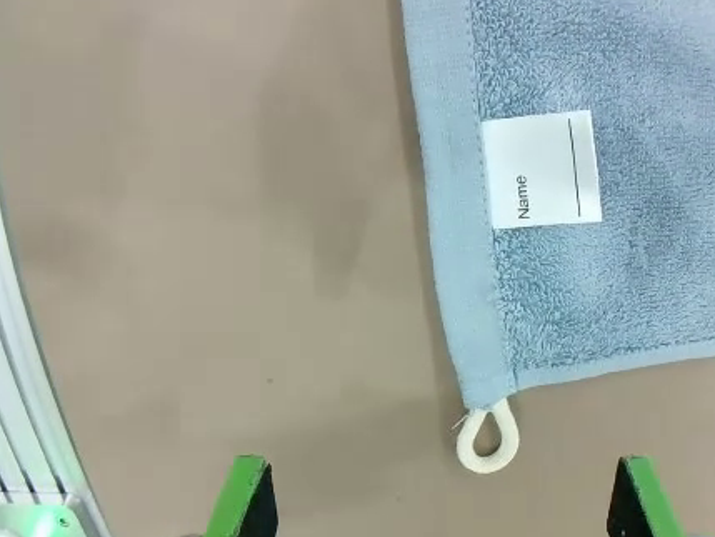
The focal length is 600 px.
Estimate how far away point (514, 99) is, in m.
0.164
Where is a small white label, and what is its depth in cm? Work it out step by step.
Location: (540, 159)
Edges: (536, 115), (547, 224)
Size in the image = sqrt((547 - 536)**2 + (224 - 115)**2) = 110 px
Actual size ~ 3.3 cm
Distance from the camera = focal length * actual size / size in the image = 600 * 3.3 / 110 = 18.0 cm
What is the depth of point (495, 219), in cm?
17.6
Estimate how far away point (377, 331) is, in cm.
18.8
